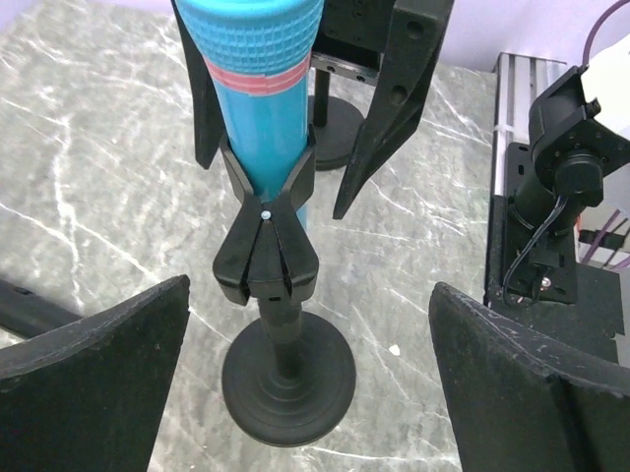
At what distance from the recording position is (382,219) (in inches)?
17.50

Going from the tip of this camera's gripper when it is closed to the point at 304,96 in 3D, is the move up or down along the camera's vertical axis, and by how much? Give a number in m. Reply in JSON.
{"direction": "up", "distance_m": 0.071}

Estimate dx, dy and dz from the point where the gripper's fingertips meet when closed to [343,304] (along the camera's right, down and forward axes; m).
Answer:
(0.028, 0.044, 0.242)

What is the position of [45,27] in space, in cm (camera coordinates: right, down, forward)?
(-39.5, -30.7, 62.9)

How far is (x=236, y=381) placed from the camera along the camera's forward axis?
13.55 inches

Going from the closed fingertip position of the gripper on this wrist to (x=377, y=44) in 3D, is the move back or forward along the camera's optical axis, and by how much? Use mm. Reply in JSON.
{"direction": "forward", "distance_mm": 64}

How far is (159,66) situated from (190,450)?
19.10 inches

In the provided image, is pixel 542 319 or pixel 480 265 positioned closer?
pixel 542 319

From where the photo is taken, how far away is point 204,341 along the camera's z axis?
370mm

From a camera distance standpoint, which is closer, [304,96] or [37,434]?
[37,434]

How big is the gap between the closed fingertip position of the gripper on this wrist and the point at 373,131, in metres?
0.103

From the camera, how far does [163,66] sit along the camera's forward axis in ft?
1.906

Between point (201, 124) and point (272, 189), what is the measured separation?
8.7cm

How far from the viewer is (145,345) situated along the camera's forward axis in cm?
11.4

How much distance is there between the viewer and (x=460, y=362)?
114 millimetres

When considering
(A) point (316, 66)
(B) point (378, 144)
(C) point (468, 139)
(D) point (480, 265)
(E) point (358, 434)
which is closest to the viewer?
(B) point (378, 144)

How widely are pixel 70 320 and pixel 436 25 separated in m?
0.343

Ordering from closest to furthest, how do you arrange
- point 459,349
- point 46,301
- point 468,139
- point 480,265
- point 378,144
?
point 459,349 → point 378,144 → point 46,301 → point 480,265 → point 468,139

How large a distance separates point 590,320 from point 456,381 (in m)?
0.339

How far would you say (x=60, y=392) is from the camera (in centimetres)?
7.9

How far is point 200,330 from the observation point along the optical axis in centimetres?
37.6

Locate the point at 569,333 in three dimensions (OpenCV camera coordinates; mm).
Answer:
(228, 88, 372)

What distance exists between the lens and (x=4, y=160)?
484 mm

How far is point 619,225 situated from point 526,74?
26.0cm

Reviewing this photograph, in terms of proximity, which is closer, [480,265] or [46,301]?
[46,301]

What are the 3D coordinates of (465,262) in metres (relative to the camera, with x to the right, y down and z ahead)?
(0.149, 0.026, 0.417)

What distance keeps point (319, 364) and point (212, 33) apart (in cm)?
28.2
